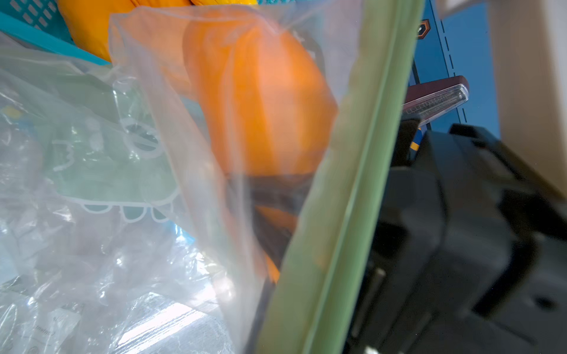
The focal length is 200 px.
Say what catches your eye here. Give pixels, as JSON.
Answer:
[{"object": "bag", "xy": [189, 171]}]

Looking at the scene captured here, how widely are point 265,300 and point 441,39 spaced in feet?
2.37

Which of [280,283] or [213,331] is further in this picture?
[213,331]

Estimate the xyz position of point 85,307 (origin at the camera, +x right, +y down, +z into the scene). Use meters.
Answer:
(-0.218, 0.144, 0.226)

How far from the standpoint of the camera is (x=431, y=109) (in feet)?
1.40

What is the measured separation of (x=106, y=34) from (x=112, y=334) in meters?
0.32

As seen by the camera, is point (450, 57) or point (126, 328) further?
point (450, 57)

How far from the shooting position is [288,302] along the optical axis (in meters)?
0.06

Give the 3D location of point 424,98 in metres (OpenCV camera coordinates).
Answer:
(0.310, -0.149, 0.418)

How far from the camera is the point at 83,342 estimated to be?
0.730ft

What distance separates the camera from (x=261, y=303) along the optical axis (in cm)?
6.8

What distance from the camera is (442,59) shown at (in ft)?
1.72

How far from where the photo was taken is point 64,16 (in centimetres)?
20.6

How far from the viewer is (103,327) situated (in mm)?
232

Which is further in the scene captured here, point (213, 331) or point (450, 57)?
point (450, 57)

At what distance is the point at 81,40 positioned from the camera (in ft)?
0.66

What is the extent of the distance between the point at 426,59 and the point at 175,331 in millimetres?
794

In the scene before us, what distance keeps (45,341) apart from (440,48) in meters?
0.88
